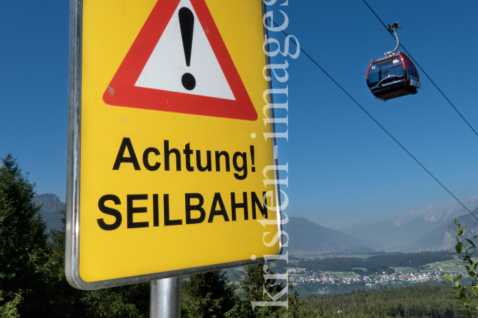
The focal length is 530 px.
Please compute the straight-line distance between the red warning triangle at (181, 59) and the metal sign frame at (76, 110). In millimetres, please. 504
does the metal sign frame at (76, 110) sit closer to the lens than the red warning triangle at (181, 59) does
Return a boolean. true
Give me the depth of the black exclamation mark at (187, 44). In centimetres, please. 221.9
